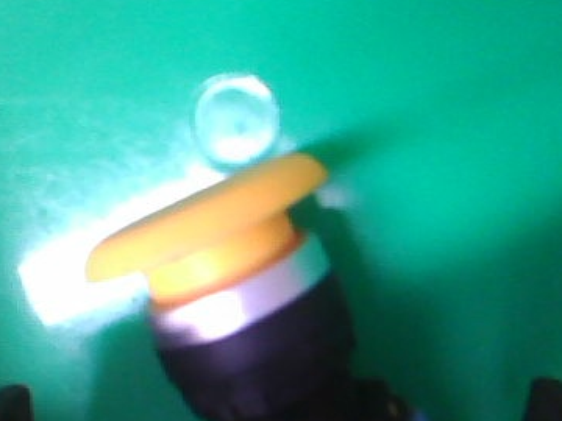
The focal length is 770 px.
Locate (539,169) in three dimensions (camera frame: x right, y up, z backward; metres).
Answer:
(0.043, 0.007, -0.130)

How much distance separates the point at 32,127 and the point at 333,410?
7.1 centimetres

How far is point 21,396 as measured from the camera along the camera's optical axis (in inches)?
4.18

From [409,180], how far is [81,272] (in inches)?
2.34

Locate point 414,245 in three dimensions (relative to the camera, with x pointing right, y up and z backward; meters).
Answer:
(0.023, -0.006, -0.132)

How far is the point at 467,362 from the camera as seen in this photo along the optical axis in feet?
0.436

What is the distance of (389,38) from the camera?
0.130 m

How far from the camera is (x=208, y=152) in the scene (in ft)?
0.436

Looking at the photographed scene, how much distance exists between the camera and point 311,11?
13.1 centimetres

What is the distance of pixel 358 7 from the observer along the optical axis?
0.130 meters

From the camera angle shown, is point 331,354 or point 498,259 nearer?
point 331,354

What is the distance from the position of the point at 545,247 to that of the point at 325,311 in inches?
1.78

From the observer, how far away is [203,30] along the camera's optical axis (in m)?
0.132

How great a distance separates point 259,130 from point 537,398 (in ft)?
0.202

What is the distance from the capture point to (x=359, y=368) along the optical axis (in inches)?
5.25

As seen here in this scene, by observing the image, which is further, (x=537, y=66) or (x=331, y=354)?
(x=537, y=66)

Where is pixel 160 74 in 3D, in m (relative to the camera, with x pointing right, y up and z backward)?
(-0.021, 0.023, -0.133)

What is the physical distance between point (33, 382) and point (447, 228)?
78 mm

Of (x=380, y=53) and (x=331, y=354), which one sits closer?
(x=331, y=354)

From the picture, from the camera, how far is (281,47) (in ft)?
0.431
